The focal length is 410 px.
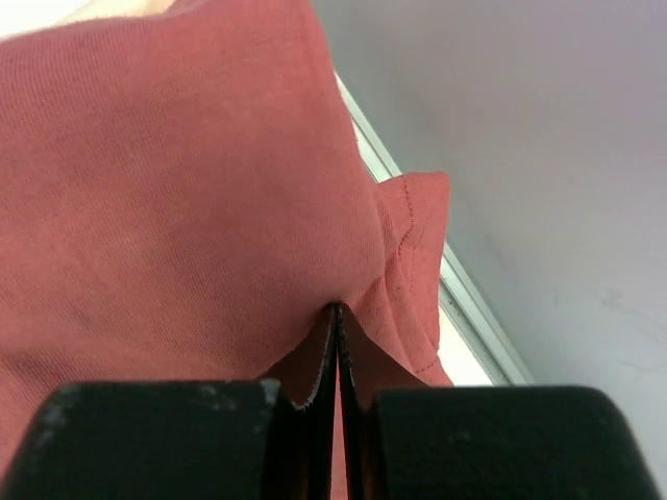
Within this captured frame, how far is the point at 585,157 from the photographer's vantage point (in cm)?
15.2

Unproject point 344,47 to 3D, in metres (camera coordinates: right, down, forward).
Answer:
(0.001, -0.110, 0.213)

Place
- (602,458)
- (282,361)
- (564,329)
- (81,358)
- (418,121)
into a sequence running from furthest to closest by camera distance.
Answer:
(564,329), (418,121), (81,358), (282,361), (602,458)

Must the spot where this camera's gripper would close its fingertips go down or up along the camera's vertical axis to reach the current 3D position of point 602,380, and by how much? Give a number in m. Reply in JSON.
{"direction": "down", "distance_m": 0.059}

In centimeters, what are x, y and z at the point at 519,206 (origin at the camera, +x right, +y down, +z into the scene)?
(8.7, -2.4, 19.9)

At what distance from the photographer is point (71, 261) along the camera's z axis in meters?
0.110

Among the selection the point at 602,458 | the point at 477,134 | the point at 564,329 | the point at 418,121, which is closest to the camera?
the point at 602,458

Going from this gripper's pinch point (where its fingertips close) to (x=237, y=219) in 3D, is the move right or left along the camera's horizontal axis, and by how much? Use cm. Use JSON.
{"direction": "left", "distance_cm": 3.0}

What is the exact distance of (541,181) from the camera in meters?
0.176

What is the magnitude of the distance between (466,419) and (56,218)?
0.380 ft

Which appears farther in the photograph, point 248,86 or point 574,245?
point 574,245

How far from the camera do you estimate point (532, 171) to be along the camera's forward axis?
6.96 inches

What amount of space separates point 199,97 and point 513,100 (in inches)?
4.58

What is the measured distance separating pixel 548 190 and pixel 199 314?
0.150m

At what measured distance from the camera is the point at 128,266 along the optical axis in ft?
0.374

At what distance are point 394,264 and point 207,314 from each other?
71 millimetres

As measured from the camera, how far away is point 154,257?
0.116 metres

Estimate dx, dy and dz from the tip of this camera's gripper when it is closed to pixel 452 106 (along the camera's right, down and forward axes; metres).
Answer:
(0.052, -0.086, 0.036)

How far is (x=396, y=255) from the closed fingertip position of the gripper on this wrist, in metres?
0.031

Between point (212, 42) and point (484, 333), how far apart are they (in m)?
0.229

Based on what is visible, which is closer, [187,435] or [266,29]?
[187,435]

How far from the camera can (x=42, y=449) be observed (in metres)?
0.031

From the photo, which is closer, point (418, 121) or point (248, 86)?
point (248, 86)

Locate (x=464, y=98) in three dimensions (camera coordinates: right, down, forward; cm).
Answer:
(5.3, -6.9, 17.7)

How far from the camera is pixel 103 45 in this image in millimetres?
103

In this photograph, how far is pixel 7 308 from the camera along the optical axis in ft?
0.350

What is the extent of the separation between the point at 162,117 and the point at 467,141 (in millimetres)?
139
